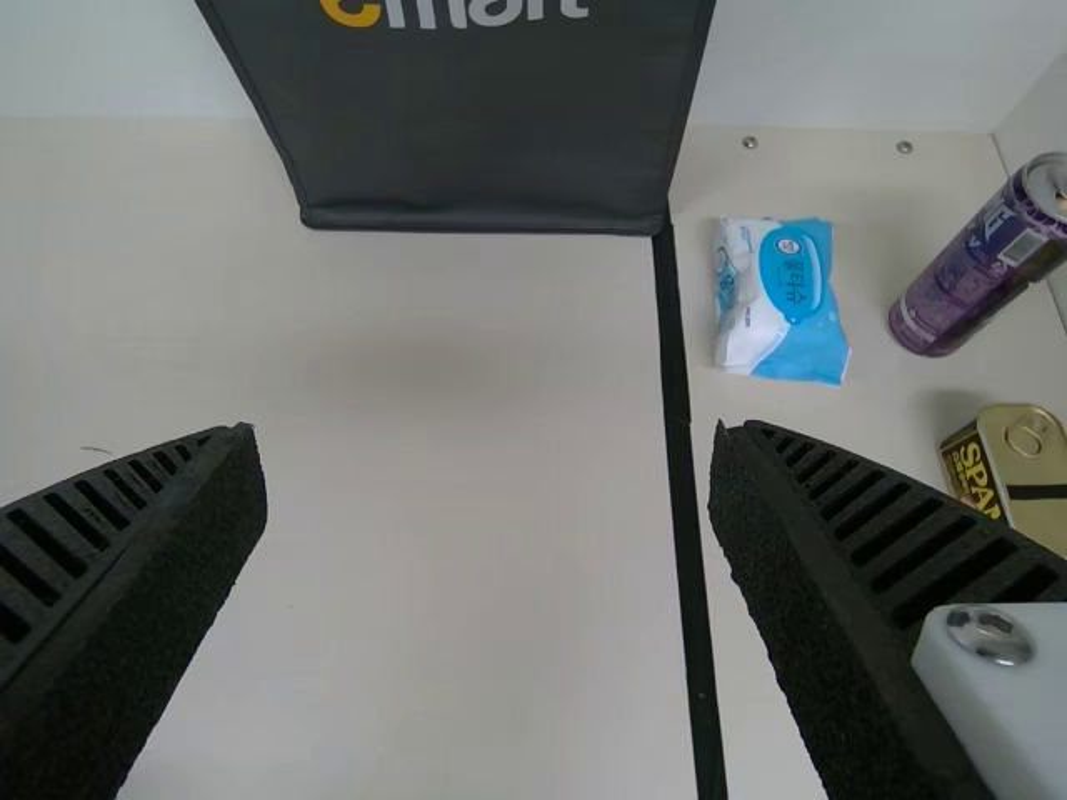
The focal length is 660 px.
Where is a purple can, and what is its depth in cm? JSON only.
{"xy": [1009, 249], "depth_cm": 39.0}
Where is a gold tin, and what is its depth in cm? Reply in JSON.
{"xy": [1006, 462], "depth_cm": 41.4}
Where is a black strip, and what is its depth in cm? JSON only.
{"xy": [669, 300], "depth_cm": 51.4}
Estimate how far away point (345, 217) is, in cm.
52.2
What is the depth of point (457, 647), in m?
0.405
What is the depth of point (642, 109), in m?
0.430
